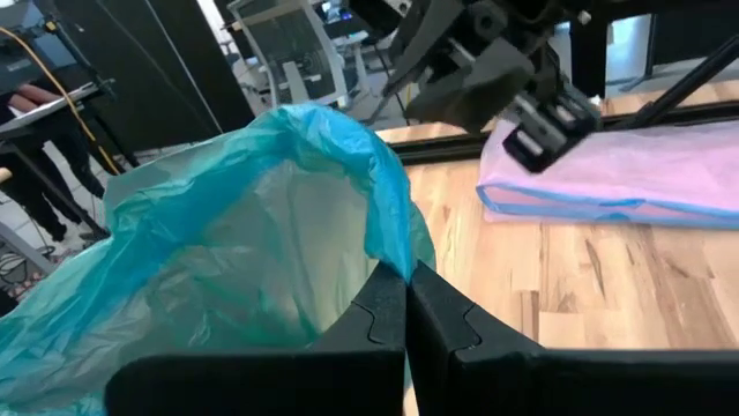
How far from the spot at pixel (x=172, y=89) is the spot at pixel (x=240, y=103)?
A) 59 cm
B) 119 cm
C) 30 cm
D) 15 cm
A
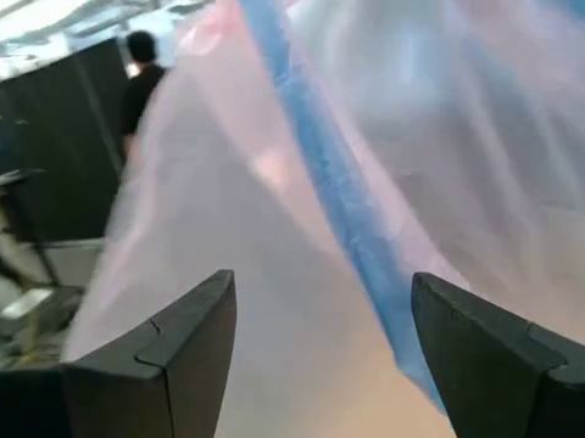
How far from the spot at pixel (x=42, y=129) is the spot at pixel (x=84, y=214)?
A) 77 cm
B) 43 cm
A
